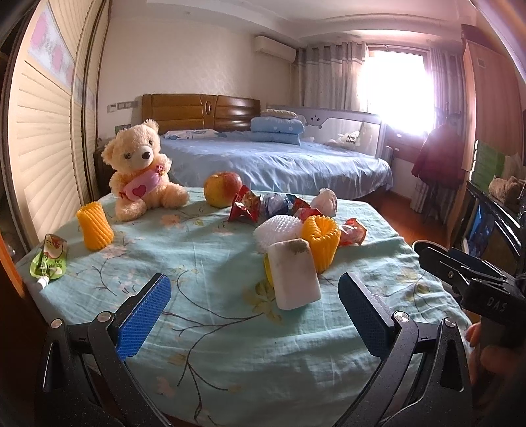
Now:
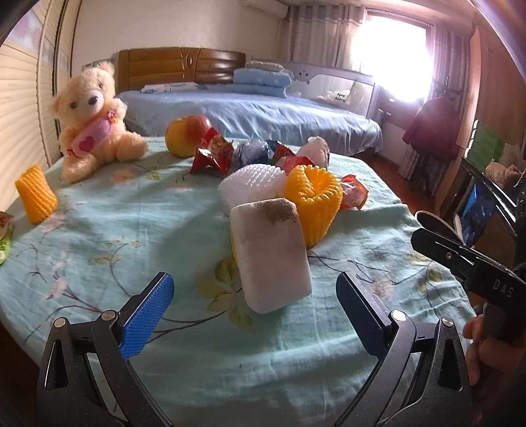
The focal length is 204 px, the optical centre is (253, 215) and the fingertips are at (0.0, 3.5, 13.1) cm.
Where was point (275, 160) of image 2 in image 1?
[294, 211]
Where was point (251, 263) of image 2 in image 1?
[282, 279]
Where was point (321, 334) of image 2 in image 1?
[328, 326]
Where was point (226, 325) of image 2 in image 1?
[264, 320]
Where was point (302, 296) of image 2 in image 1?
[314, 300]
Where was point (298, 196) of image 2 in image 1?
[310, 237]
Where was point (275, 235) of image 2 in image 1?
[297, 261]
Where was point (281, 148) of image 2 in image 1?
[298, 201]
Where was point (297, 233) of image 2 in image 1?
[310, 260]
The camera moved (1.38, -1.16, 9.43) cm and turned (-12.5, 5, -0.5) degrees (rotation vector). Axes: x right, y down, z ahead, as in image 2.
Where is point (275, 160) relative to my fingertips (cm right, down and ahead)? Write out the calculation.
Same point in image 1: (294, 211)
Lens distortion: small
With the camera's turn undone = (294, 211) rotated by (12.5, -5, 0.5) degrees = (277, 166)
Disparity in y = 166 - 160 = 6 px, too small to triangulate
Estimated depth ~ 32.7 cm
Right of the camera ~ 3.8 cm
Down from the camera ~ -9.1 cm
From the fingertips = (right, down, depth) - fingertips = (3.8, -9.1, 32.7) - (0.0, 3.5, 13.1) = (3.8, -12.6, 19.6) cm
If I closed now, would that point be between the fingertips? no
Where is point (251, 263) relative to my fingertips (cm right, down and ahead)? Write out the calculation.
Same point in image 1: (282, 279)
Lens distortion: too large to triangulate
Estimated depth ~ 13.3 cm
Right of the camera = (x - centre x) * depth / focal length = (251 - 253) * 13.3 / 204 = -0.1 cm
Down from the camera = (y - centre y) * depth / focal length = (263 - 215) * 13.3 / 204 = 3.1 cm
From the fingertips = (right, down, depth) - fingertips = (-0.1, 3.1, 13.3) - (0.0, 3.5, 13.1) = (-0.1, -0.4, 0.2) cm
If I closed now, would that point be between the fingertips? yes
